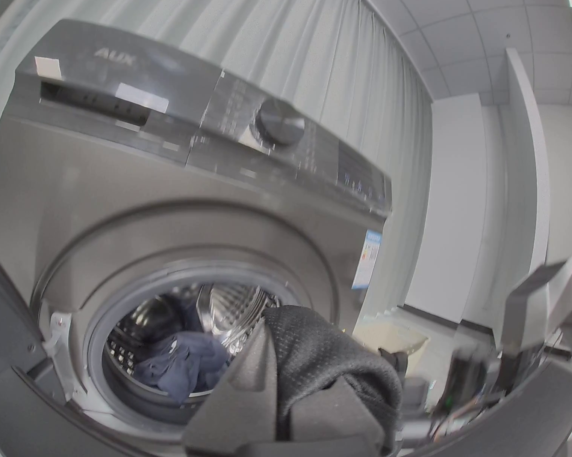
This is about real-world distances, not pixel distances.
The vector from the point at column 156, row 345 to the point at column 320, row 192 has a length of 544 mm.
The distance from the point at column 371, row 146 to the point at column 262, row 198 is 1319 mm.
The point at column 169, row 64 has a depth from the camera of 130 mm.
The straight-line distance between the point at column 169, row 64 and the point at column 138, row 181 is 119 mm.
